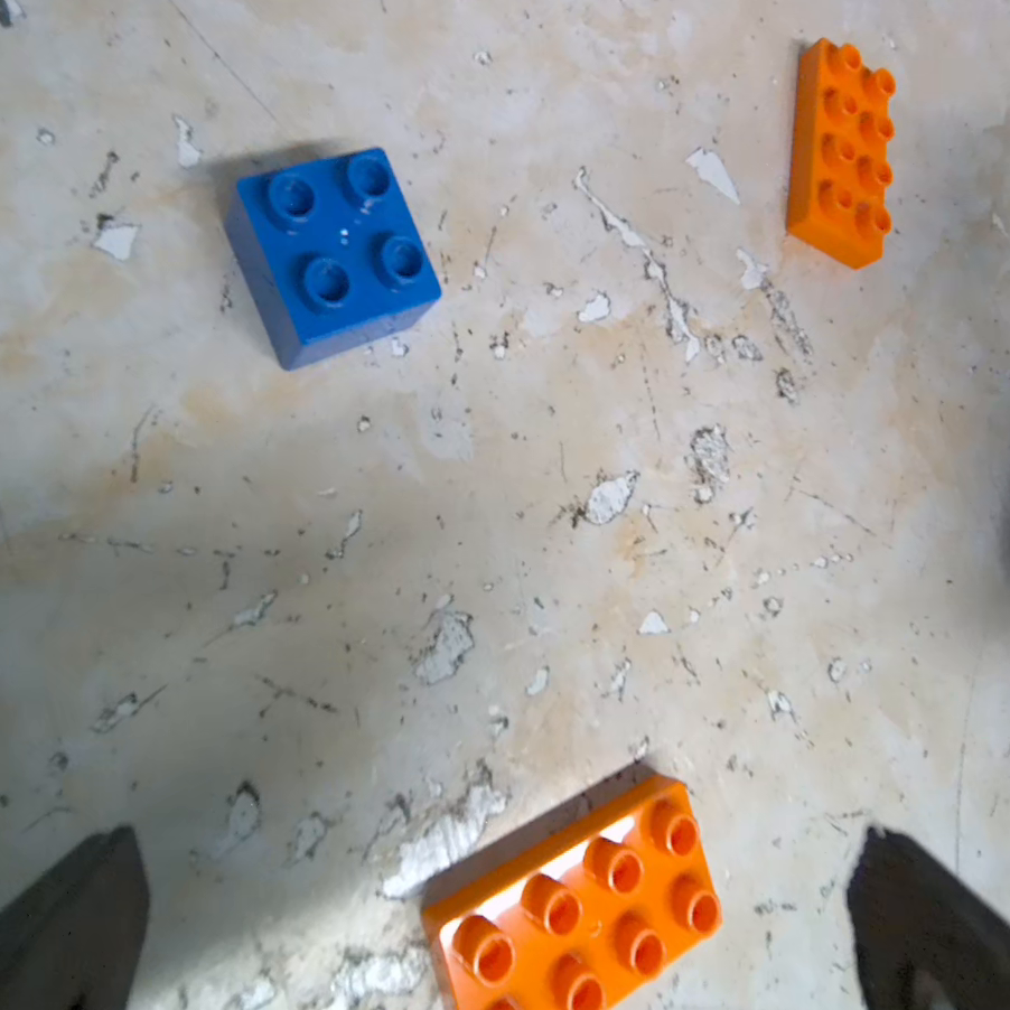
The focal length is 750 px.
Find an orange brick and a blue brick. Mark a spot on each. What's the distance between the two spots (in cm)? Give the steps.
Orange brick: at (558, 933), depth ≈ 15.0 cm
Blue brick: at (318, 224), depth ≈ 14.5 cm
Difference across the image ≈ 14.0 cm
Depth difference = 15.0 − 14.5 = 0.5 cm
Total distance = √(difference across the image² + depth difference²) = √(14.0² + 0.5²) = 14.0 cm
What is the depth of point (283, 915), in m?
0.140
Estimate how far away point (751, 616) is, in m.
0.202
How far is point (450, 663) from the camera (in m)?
0.163
